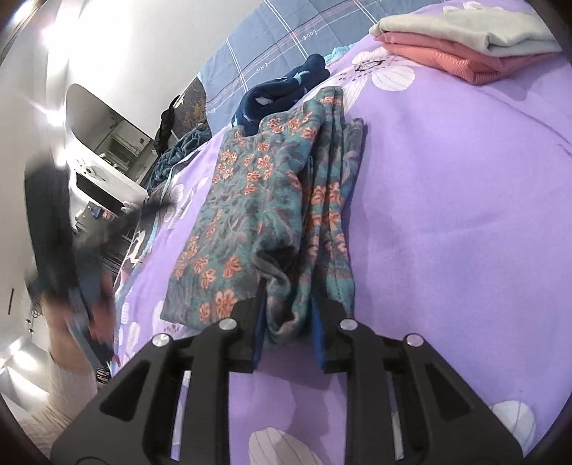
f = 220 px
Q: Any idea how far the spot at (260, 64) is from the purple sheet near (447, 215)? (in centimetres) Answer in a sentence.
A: Measured in 3D, the distance from the spot at (260, 64) to the purple sheet near (447, 215) is 97.5 centimetres.
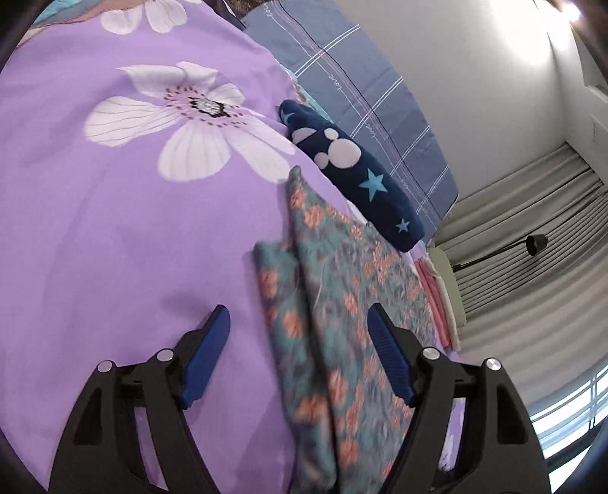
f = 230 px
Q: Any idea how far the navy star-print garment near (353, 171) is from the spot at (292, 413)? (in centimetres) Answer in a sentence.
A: Measured in 3D, the distance from the navy star-print garment near (353, 171) to the spot at (292, 413) is 38.7 centimetres.
